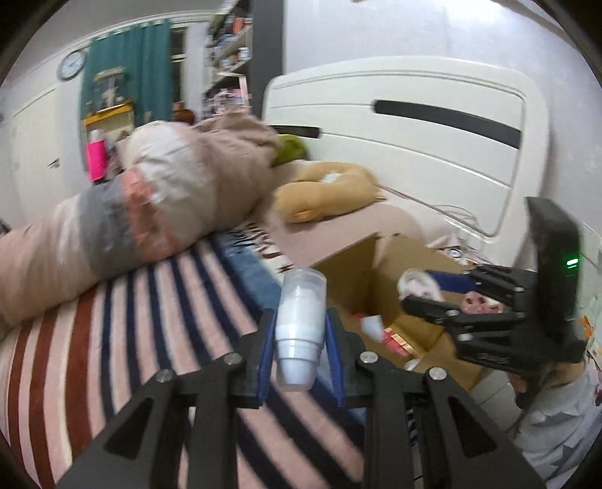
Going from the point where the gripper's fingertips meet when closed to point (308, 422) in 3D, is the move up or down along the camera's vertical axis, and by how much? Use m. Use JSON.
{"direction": "down", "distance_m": 0.193}

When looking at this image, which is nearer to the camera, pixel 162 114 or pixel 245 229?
pixel 245 229

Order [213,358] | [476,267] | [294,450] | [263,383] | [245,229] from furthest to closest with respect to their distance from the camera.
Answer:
[245,229] > [213,358] > [294,450] > [476,267] > [263,383]

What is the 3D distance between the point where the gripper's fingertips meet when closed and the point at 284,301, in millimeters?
18

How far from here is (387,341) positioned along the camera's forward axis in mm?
325

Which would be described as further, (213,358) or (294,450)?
(213,358)

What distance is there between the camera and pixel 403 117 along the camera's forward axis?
0.604 m

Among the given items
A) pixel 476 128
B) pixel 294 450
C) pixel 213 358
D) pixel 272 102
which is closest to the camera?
pixel 294 450

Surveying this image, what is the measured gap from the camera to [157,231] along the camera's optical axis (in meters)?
0.531

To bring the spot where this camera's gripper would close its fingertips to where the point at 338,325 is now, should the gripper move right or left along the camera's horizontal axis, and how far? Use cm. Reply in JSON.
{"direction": "right", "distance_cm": 1.8}

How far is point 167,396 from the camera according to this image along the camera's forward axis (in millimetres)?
55

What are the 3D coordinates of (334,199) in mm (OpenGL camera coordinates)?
(86, 138, -561)

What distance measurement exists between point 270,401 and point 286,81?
1.407 m

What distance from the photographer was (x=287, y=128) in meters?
1.139

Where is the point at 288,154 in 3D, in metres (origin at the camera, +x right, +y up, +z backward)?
(-0.046, 0.402, -0.857)

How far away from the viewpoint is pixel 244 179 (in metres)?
0.608

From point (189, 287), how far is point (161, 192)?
24.4 centimetres

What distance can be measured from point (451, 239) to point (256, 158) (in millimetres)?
599

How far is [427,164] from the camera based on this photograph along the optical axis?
59.3 centimetres

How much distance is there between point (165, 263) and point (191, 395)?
2.005ft

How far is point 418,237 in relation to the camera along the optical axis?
0.485m

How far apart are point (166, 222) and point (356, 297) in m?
0.485

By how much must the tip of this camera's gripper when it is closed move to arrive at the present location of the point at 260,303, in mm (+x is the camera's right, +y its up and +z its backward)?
(-78, -63, -320)

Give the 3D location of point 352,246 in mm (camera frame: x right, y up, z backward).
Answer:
(68, 11, -292)

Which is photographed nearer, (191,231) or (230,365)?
(230,365)

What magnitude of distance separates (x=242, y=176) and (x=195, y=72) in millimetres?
2639

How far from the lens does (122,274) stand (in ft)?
1.657
